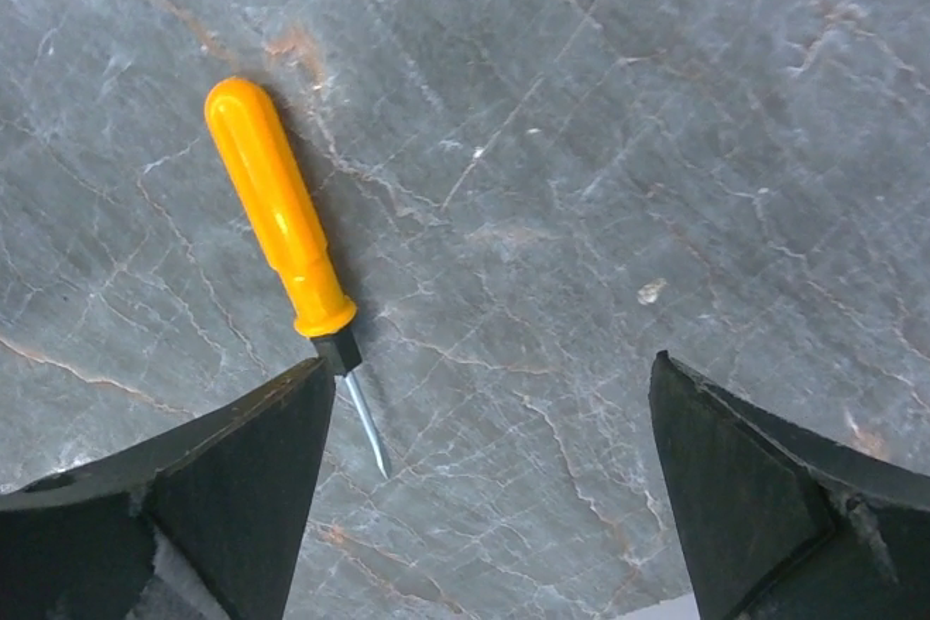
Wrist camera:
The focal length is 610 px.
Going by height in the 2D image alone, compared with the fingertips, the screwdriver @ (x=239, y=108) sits higher.
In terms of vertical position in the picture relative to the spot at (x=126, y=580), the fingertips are further up.
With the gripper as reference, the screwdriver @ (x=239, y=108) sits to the left.
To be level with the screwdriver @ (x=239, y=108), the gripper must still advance 0.051 m.
